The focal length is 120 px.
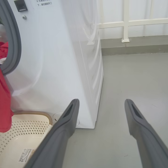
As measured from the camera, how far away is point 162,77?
0.596 meters

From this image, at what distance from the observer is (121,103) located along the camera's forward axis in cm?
52.6

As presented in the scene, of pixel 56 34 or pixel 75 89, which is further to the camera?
pixel 75 89

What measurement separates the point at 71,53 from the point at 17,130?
1.420 feet

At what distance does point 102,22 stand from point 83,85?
0.671 meters

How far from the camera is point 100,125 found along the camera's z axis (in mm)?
467

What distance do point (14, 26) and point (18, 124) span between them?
0.379 m

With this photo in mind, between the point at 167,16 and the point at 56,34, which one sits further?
the point at 167,16

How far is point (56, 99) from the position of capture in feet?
1.189

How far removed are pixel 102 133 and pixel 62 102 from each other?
20.5 centimetres

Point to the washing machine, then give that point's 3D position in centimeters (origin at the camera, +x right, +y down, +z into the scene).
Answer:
(54,58), at (-6.9, -6.0, 27.0)

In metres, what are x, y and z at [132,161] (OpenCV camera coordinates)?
(0.149, 0.242, 0.339)

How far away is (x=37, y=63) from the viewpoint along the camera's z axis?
0.307 metres

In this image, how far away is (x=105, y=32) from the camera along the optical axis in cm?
87.0

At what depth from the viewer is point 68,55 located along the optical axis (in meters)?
0.257

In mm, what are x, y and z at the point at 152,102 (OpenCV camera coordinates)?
(306, 84, 489)

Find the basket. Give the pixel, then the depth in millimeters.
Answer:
(26, 133), 503 millimeters

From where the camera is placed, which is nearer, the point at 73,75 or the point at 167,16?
the point at 73,75

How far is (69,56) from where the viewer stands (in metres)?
0.258
